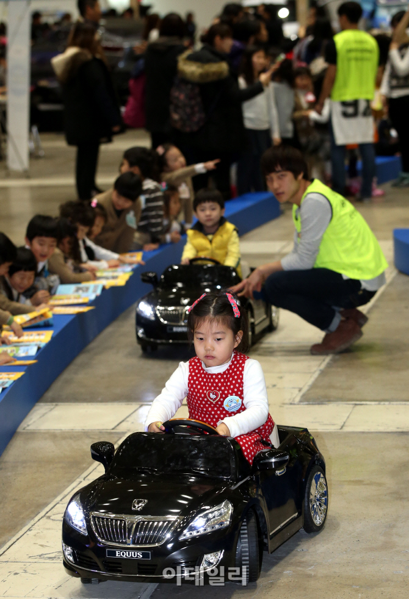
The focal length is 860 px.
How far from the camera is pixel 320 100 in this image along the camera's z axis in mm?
11289

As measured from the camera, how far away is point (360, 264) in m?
6.33

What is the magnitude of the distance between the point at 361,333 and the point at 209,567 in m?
3.57

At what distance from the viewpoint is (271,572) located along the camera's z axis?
3498 millimetres

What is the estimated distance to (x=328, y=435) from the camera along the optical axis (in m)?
4.89

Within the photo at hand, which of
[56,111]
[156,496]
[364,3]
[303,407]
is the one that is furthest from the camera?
[364,3]

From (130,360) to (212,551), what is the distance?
11.7 ft

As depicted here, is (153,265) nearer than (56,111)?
Yes

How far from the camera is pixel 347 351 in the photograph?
651cm

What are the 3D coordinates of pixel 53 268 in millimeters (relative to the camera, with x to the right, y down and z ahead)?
(-1286, -268, 7312)

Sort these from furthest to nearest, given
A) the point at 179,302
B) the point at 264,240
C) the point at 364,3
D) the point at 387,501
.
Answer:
the point at 364,3
the point at 264,240
the point at 179,302
the point at 387,501

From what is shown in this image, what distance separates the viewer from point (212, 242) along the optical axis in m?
7.22

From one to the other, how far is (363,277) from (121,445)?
3.17 metres

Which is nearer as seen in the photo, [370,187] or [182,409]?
[182,409]

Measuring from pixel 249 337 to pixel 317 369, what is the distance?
69 cm

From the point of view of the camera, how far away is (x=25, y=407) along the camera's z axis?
553 cm

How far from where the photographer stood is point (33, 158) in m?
17.0

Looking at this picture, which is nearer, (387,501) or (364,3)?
(387,501)

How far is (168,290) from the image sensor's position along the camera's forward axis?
6.82m

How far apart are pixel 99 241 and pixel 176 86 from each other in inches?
109

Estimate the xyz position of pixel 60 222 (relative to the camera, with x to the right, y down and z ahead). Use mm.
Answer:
(-1228, -657, 7305)

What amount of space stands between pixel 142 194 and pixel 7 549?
523cm

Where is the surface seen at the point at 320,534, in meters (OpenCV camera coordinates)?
(0.52, 1.05, 3.83)
